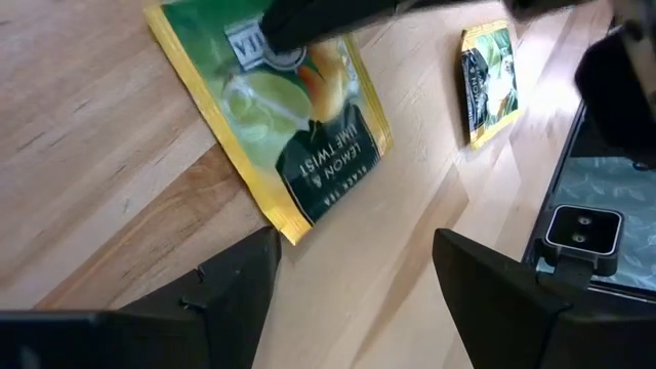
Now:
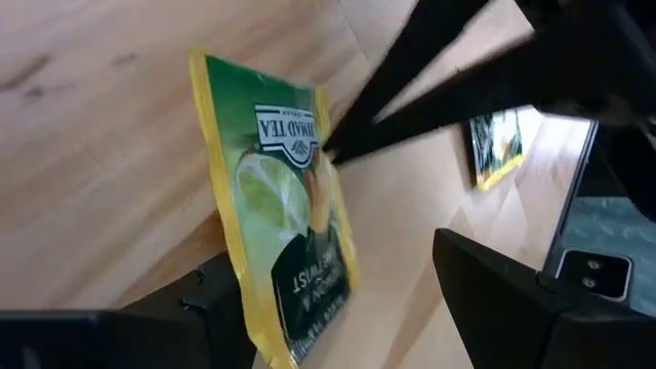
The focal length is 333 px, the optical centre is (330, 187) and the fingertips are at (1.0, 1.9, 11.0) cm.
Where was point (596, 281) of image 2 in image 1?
[585, 236]
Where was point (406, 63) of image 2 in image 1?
out of view
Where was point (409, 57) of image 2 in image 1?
out of view
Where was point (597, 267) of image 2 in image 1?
[587, 222]
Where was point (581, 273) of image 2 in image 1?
[571, 229]
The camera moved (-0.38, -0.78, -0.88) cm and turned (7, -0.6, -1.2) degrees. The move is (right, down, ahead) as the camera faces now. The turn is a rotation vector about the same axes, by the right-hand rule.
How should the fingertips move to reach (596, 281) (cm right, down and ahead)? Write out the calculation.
In image 1: (585, 236)
Lens distortion: small
Without the rotation = (585, 236) rotated by (-7, 0.6, 1.2) degrees = (596, 285)
Shift in y = 285 − 281 = 4 px, too small to triangulate
Depth by eye ≈ 25.7 cm
Right of the camera ≈ 20.8 cm
Down from the camera ≈ 7.4 cm
From the fingertips = (right, down, depth) − fingertips = (20.8, 7.4, 25.7) − (1.0, 1.9, 11.0) = (19.8, 5.5, 14.7) cm
Would the fingertips close on that exact spot? no
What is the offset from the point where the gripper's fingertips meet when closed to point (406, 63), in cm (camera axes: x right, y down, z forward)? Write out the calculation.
In image 1: out of view, so can't triangulate
Depth by eye ≈ 9.9 cm
Right of the camera = (x − centre x) × depth / focal length = (406 − 330) × 9.9 / 333 = 2.3 cm
Down from the camera = (y − centre y) × depth / focal length = (63 − 187) × 9.9 / 333 = -3.7 cm
From the fingertips = (right, down, depth) − fingertips = (2.3, -3.7, 9.9) − (1.0, 1.9, 11.0) = (1.3, -5.6, -1.1) cm
Would the fingertips close on that exact spot? no
